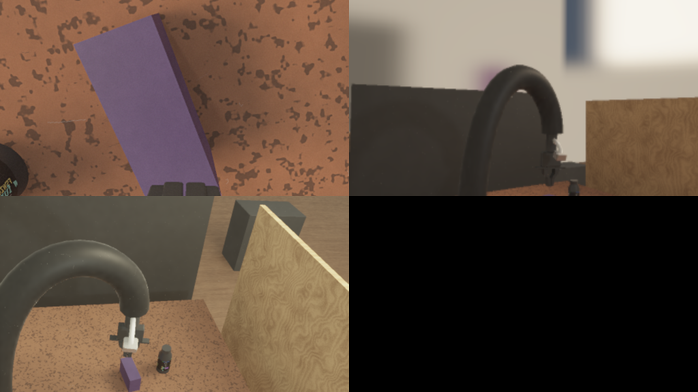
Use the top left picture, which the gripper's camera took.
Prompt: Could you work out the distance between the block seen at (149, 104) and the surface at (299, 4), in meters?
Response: 0.108 m.

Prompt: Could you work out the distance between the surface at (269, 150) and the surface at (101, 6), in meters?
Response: 0.135 m.

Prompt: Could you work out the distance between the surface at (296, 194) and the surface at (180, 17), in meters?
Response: 0.141 m.

